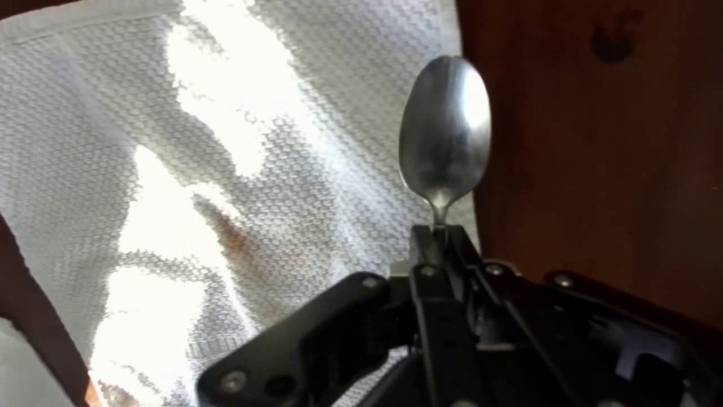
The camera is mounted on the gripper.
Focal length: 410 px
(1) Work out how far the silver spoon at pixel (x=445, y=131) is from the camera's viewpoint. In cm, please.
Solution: 14.6 cm
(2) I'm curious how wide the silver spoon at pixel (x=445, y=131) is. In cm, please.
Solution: 3.2 cm
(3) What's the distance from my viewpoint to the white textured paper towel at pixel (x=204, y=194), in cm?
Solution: 23.8 cm
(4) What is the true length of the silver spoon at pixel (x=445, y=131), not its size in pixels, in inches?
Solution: 2.5 in
